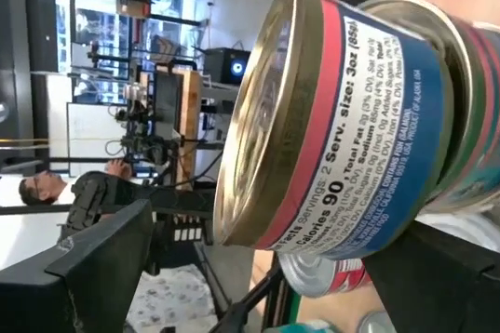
gripper-frame offset to the top can at [333, 128] (millimeters; positive means right and down and forward): 12, -39, -31
L/R offset from the fingertips to the teal can at [492, 109] (millimeters; use signs: + is right): 69
wrist cam up-down from the tool axis to the teal can at [492, 109] (millimeters; use signs: + is down): -39
lens-to-teal can at [492, 109] distance (millimeters): 90
